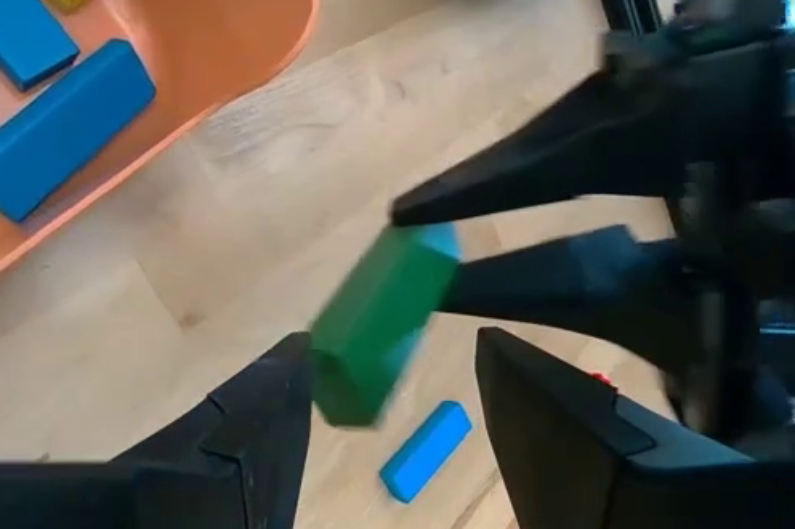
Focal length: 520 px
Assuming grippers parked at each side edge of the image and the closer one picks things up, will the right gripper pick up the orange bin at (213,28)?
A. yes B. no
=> B. no
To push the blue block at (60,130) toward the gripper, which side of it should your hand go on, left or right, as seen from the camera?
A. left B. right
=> A. left
